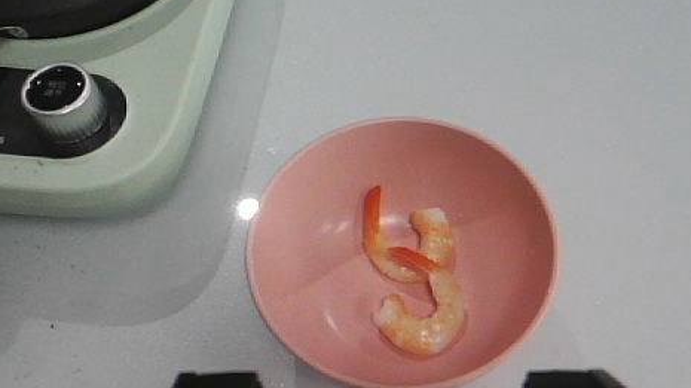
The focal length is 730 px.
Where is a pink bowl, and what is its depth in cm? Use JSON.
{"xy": [318, 290], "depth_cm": 35.5}
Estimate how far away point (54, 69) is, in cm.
34.5
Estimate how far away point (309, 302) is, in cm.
34.7
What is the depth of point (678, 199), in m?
0.395
